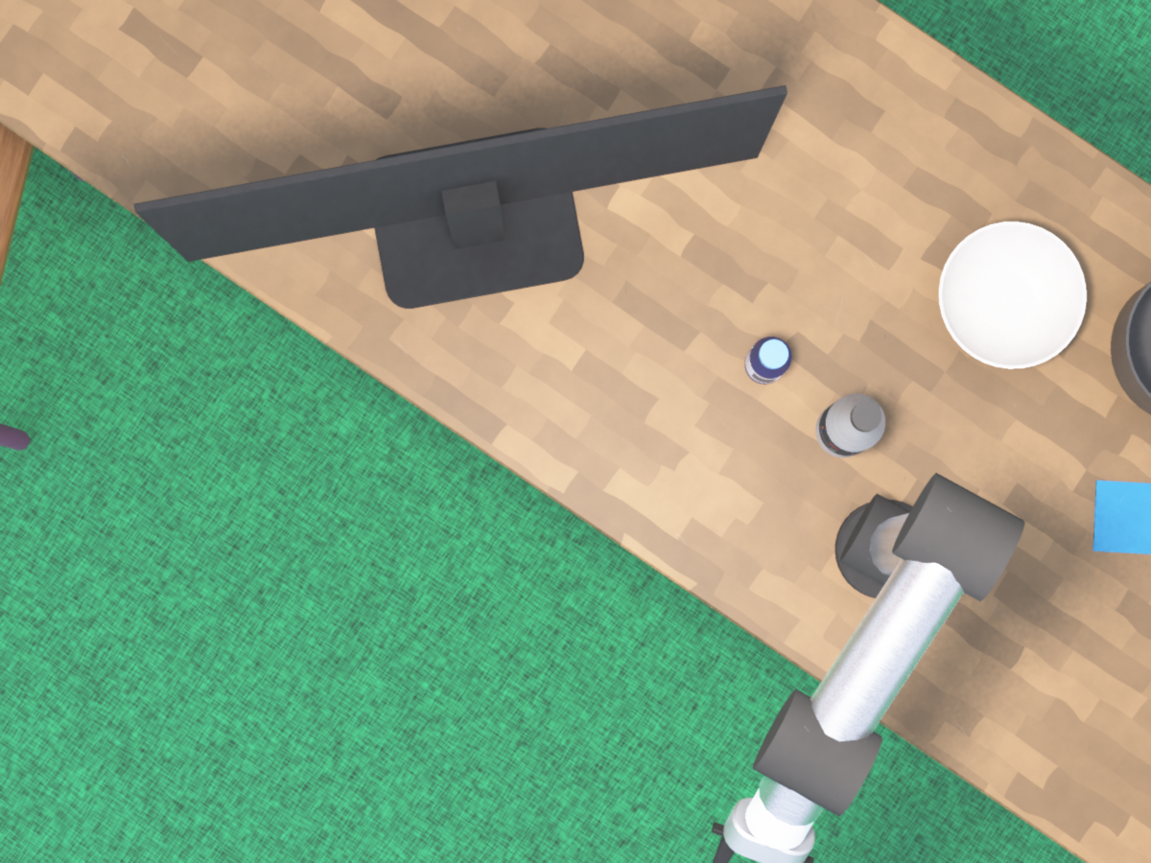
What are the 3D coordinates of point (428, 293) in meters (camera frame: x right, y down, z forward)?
(-0.160, -0.150, 3.056)

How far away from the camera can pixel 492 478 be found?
383.4 cm

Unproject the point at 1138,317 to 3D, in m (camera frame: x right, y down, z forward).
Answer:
(0.615, -0.124, 3.067)

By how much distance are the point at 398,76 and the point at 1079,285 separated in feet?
2.54

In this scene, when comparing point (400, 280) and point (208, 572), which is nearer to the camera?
point (400, 280)

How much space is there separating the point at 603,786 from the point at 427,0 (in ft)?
3.99

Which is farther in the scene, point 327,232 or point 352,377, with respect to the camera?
point 352,377

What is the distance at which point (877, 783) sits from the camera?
381.3 centimetres

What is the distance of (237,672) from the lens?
3.81m

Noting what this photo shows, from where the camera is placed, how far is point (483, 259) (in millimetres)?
3059

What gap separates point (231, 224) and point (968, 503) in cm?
79.5

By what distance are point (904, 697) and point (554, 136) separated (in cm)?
80.7

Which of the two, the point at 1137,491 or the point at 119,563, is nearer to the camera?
the point at 1137,491

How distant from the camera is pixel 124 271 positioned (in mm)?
3847

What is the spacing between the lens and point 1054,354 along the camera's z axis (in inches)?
118.55

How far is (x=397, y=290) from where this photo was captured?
10.025ft

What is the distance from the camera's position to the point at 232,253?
296.7 cm
